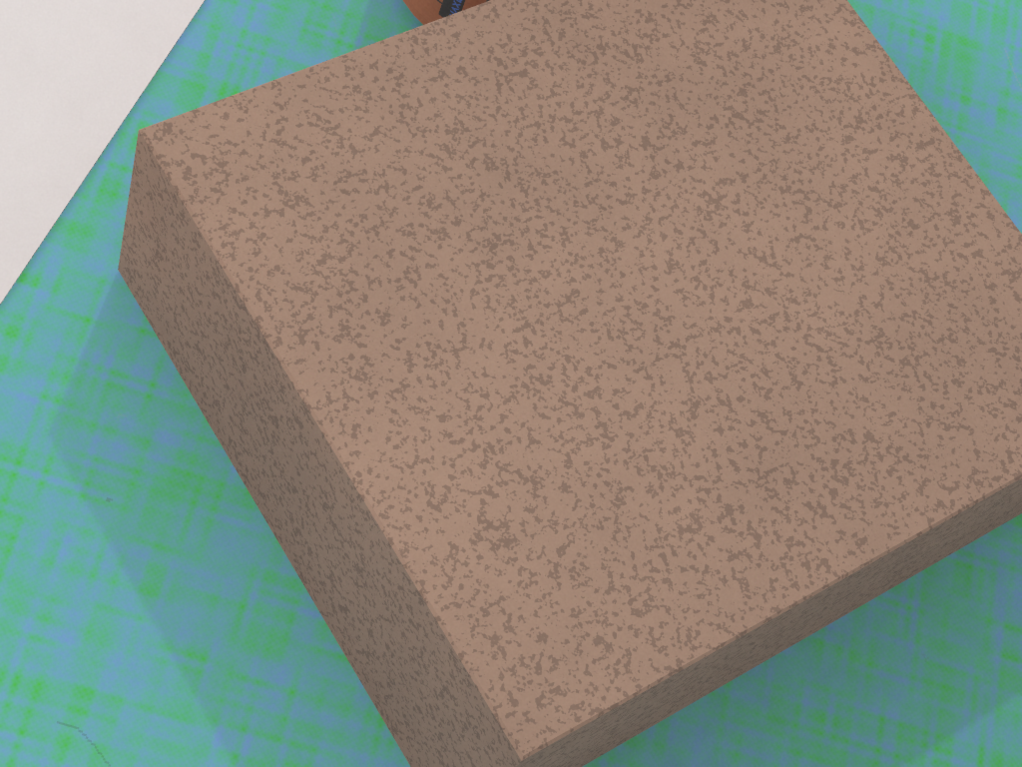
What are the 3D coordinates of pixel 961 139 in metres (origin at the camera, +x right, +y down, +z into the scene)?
(0.159, -0.086, 0.718)

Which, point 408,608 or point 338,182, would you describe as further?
point 338,182

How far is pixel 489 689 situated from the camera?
499 millimetres

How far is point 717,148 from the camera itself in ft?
1.939

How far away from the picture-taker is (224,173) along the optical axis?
21.53 inches

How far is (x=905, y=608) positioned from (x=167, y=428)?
0.231 metres

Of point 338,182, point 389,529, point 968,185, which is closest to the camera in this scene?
point 389,529

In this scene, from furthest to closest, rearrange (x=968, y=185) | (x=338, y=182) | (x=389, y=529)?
(x=968, y=185)
(x=338, y=182)
(x=389, y=529)

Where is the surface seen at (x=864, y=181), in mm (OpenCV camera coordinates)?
(104, -59, 599)

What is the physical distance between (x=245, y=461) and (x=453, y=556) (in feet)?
0.314

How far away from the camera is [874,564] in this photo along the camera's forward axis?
21.64 inches

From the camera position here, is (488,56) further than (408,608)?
Yes

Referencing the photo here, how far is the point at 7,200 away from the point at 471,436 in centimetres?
17.9

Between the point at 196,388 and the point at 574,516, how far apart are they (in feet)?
0.434

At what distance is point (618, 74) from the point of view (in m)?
0.595

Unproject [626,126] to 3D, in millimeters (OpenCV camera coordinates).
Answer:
(33, -74, 587)

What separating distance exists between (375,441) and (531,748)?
0.088 m

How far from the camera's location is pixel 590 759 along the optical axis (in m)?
0.574

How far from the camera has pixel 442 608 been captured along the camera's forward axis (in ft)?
1.659

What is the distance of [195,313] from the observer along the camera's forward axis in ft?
1.864

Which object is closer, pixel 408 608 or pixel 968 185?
pixel 408 608

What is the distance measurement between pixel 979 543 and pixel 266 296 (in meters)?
0.250

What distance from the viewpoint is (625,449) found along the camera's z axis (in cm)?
53.8
